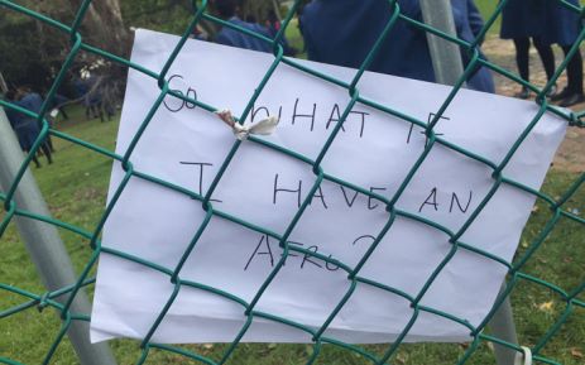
> depth of the white paper poster at (330, 209)
0.648 metres
> What distance is the white tape at (250, 128) from the camera at?
0.623 metres
> What's the range from the camera to the spot at pixel (337, 172)?
0.641 metres
> What's the depth to the spot at pixel (273, 275)?
0.643 metres
